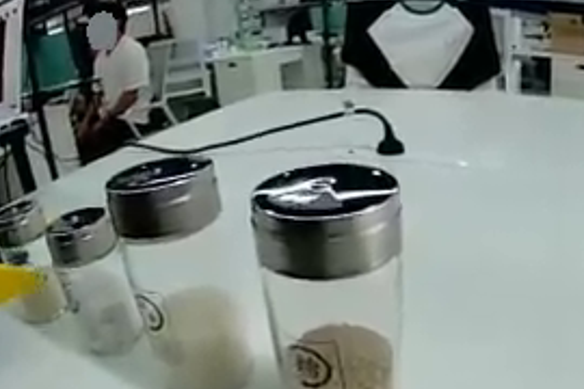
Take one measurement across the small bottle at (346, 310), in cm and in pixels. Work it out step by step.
Real size ≈ 4.9 cm
Edges: (269, 310), (399, 310)
Size in pixels = 399 - 269 = 130 px
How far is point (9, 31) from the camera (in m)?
0.613
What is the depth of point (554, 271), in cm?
31.3
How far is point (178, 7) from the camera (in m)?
5.460
